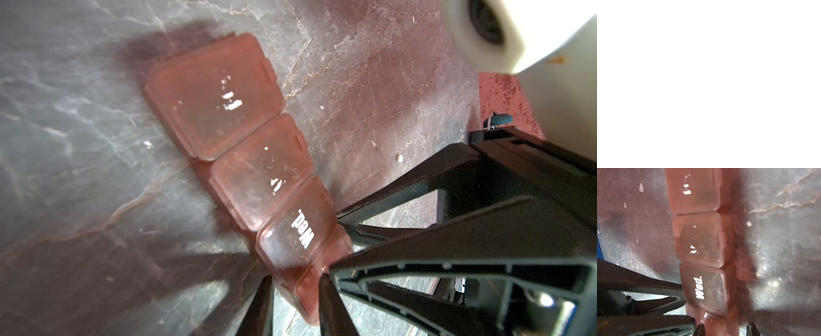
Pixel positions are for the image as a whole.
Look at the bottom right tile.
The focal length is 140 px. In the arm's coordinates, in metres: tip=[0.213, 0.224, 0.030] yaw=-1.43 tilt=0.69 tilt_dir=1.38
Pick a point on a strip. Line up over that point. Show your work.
Strip: pixel (705, 238)
Going straight down, the gripper lands at: (722, 332)
Gap right in the picture ≈ -0.008 m
Gap up in the picture ≈ 0.060 m
Picture right, in the arm's axes = (cos(yaw), sin(yaw)) = (cos(-1.43), sin(-1.43)) = (0.140, -0.990)
Picture up, in the arm's axes = (-sin(yaw), cos(yaw)) = (0.990, 0.140)
Move = gap right · picture right + gap up · picture up = -0.008 · (0.140, -0.990) + 0.060 · (0.990, 0.140) = (0.058, 0.016) m
New position = tip + move = (0.213, 0.224) + (0.058, 0.016) = (0.271, 0.240) m
Length of the move = √(0.058² + 0.016²) = 0.060 m
Lined up to begin with (within 0.02 m)? 0.060 ≥ 0.02, so no
